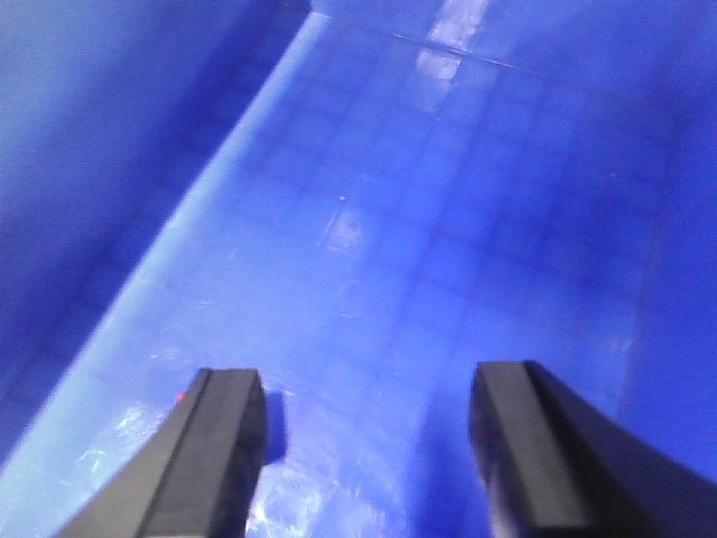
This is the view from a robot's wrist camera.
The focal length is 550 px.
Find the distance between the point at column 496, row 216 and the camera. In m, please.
0.355m
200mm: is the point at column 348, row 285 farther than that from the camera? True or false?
true
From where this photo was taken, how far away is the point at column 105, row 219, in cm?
33.3cm
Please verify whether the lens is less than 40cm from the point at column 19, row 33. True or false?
true
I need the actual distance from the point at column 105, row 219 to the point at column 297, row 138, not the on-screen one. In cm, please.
13.6cm
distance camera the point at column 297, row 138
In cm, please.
38.9cm
